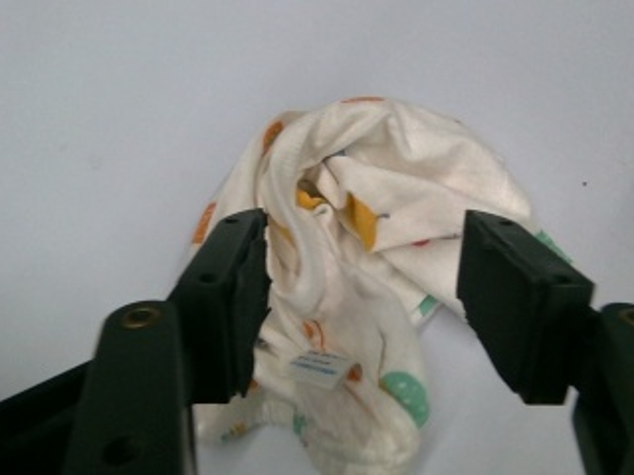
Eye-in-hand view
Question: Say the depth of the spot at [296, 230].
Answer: about 16 cm

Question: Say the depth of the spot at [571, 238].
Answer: about 19 cm

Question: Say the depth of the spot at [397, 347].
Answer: about 16 cm

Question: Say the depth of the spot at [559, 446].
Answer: about 17 cm

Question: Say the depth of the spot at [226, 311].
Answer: about 8 cm

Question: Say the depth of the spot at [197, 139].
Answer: about 22 cm

